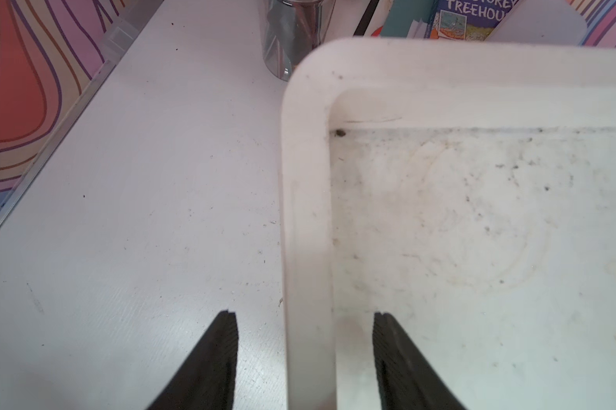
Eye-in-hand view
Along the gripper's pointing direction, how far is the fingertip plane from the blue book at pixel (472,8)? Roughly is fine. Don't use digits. Thirty-six centimetres.
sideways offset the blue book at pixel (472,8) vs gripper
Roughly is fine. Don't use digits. Twenty-two centimetres to the right.
